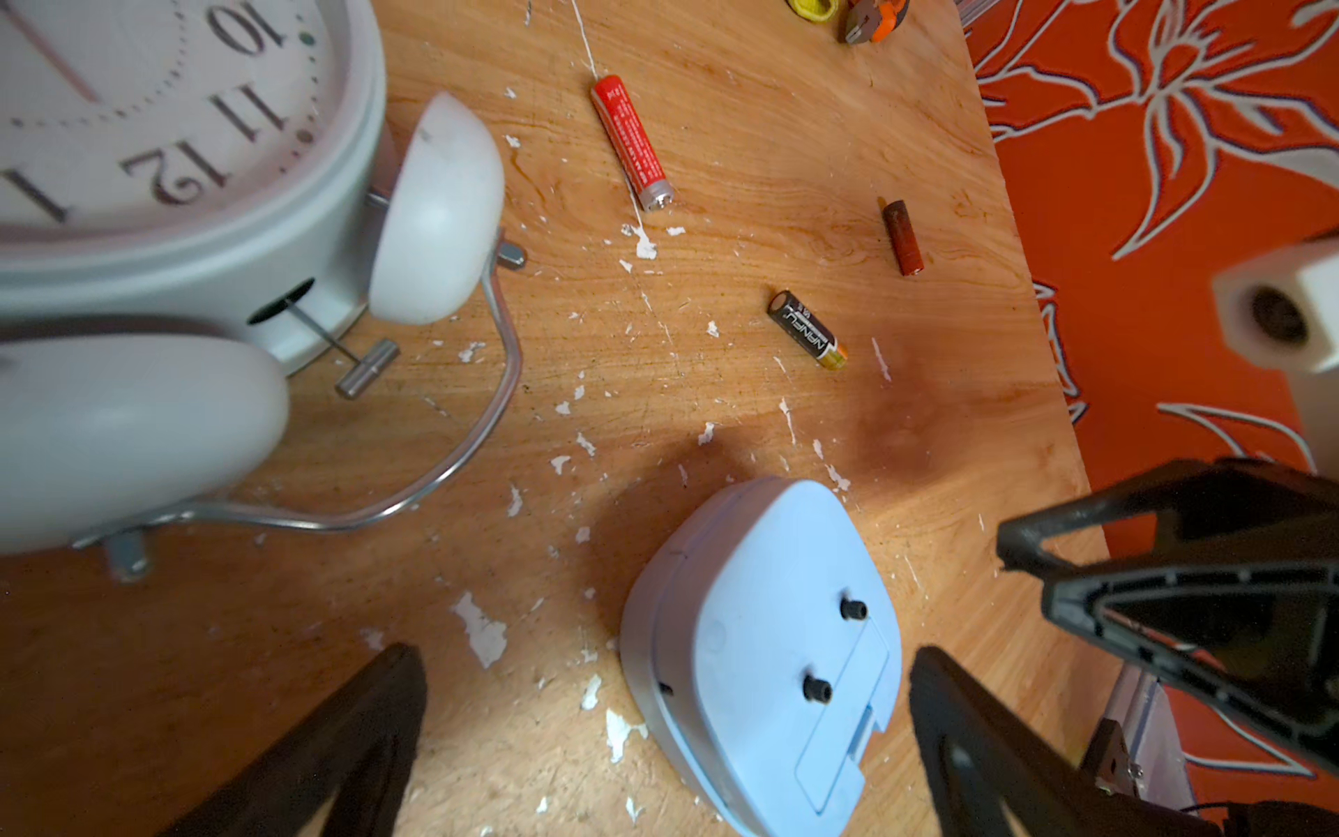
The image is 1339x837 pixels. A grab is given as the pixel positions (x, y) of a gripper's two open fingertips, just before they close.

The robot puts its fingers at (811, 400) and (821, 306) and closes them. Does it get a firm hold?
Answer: Yes

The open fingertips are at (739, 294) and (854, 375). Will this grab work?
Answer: Yes

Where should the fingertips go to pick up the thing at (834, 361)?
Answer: [[792, 369], [812, 308]]

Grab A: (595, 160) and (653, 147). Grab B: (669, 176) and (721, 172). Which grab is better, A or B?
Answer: A

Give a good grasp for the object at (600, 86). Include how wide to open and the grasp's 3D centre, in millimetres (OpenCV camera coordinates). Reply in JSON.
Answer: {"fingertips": [[561, 137], [680, 171]], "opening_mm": 57, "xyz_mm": [-21, -94, 190]}

